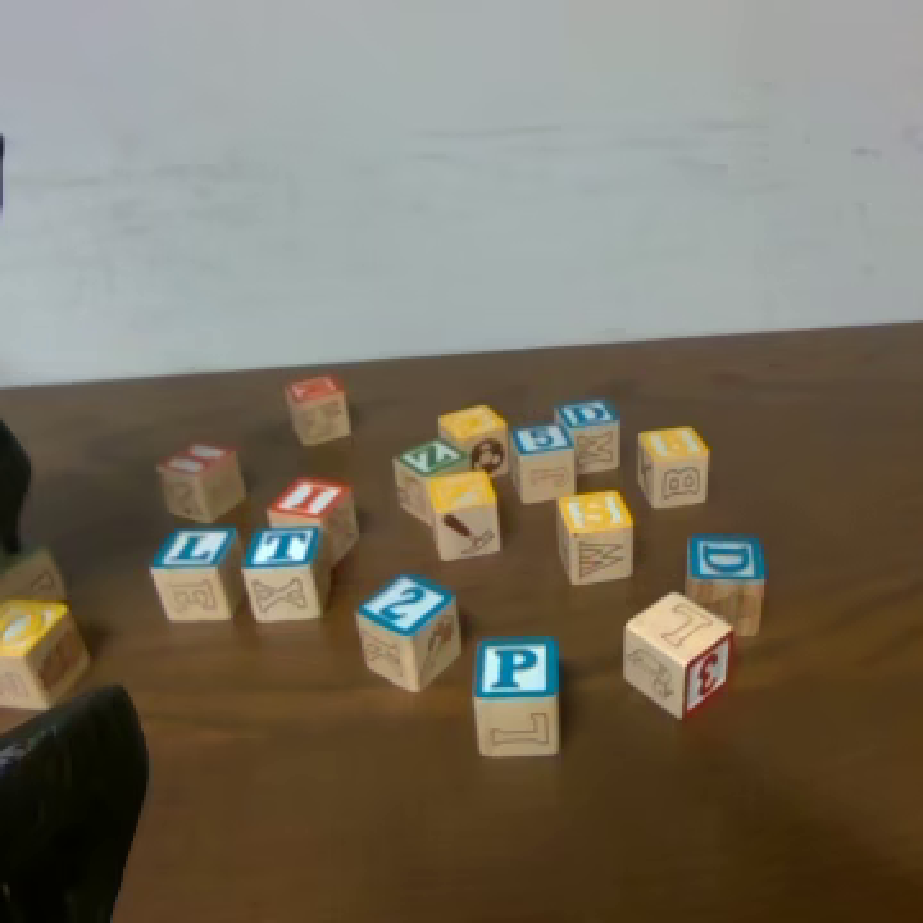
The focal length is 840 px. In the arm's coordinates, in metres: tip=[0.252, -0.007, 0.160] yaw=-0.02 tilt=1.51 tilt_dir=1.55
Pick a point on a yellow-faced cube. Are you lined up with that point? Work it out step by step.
Yellow-faced cube: at (26, 657)
Where the gripper would land if it went straight down: below the picture
Gap right in the picture ≈ -0.208 m
Gap up in the picture ≈ 0.172 m
Picture right, in the arm's axes = (cos(yaw), sin(yaw)) = (cos(-0.02), sin(-0.02)) = (1.000, -0.020)
Picture up, in the arm's axes = (-sin(yaw), cos(yaw)) = (0.020, 1.000)
Move = gap right × picture right + gap up × picture up = -0.208 × (1.000, -0.020) + 0.172 × (0.020, 1.000) = (-0.205, 0.176) m
New position = tip + move = (0.252, -0.007) + (-0.205, 0.176) = (0.047, 0.169) m
Length of the move = √((-0.205)² + 0.176²) = 0.270 m
Lined up (within 0.02 m)? 0.270 ≥ 0.02, so no
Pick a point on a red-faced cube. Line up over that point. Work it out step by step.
Red-faced cube: at (316, 503)
Where the gripper would land if it went straight down: below the picture
Gap right in the picture ≈ -0.122 m
Gap up in the picture ≈ 0.272 m
Picture right, in the arm's axes = (cos(yaw), sin(yaw)) = (cos(-0.02), sin(-0.02)) = (1.000, -0.020)
Picture up, in the arm's axes = (-sin(yaw), cos(yaw)) = (0.020, 1.000)
Move = gap right × picture right + gap up × picture up = -0.122 × (1.000, -0.020) + 0.272 × (0.020, 1.000) = (-0.117, 0.274) m
New position = tip + move = (0.252, -0.007) + (-0.117, 0.274) = (0.135, 0.267) m
Length of the move = √((-0.117)² + 0.274²) = 0.298 m
Lined up to begin with (within 0.02 m)? 0.298 ≥ 0.02, so no
